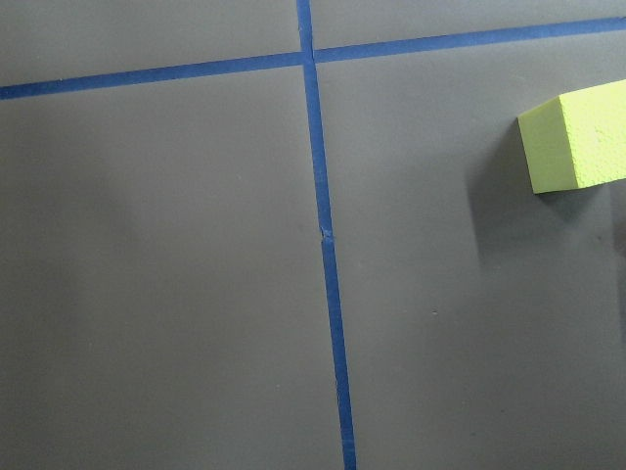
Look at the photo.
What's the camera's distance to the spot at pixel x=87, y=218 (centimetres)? 34.7 centimeters
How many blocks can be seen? One.
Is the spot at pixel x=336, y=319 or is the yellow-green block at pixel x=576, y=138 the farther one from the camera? The spot at pixel x=336, y=319
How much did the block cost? I can't tell its price from a photo.
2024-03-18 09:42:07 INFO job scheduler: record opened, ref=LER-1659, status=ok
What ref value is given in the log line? LER-1659
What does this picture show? A yellow-green block sits near the right edge of a plain grey surface marked with crossing blue lines.
